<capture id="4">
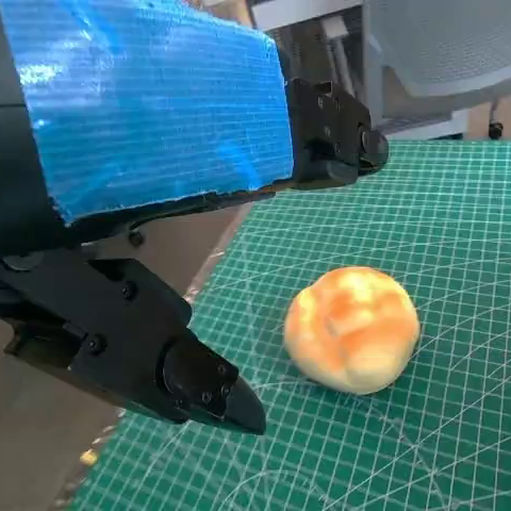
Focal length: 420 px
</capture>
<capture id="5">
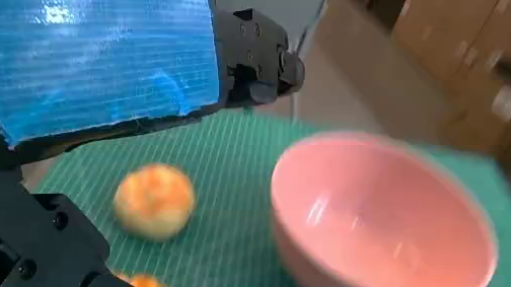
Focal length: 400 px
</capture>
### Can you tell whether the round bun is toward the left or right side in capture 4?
right

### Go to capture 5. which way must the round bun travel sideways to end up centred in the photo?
right

